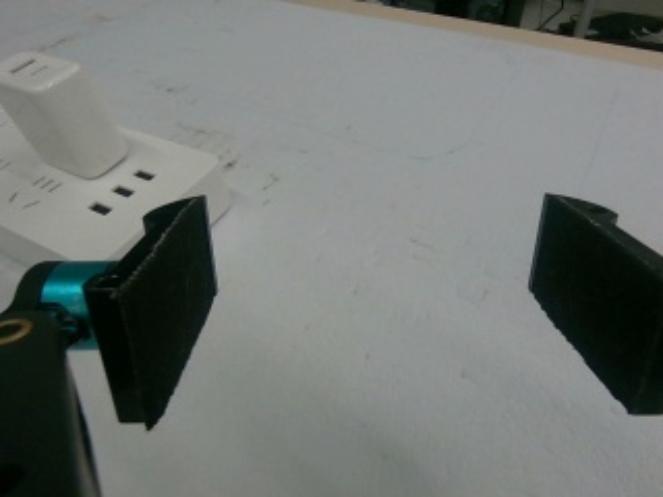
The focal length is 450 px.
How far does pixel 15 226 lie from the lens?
0.20m

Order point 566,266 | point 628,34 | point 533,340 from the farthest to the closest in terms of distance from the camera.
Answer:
point 628,34
point 533,340
point 566,266

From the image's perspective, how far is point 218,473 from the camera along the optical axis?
155 millimetres

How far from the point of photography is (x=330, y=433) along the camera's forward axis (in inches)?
6.37

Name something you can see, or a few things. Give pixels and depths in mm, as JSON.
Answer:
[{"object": "strip", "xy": [13, 187], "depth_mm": 224}]

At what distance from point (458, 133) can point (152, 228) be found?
243 mm

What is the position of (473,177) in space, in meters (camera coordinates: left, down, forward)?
(-0.082, -0.041, 0.259)

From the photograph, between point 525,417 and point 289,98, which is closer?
point 525,417

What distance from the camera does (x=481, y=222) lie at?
23.3 centimetres

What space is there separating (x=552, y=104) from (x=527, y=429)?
0.24 m

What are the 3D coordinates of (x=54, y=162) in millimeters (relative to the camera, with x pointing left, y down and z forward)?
(141, -44, 230)

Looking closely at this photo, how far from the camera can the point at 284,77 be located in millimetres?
361

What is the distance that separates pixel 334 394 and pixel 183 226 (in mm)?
103

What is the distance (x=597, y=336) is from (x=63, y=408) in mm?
87

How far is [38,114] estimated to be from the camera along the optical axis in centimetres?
20.1

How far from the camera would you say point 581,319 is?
0.290ft

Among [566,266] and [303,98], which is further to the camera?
[303,98]

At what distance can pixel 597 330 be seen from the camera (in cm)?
8.3
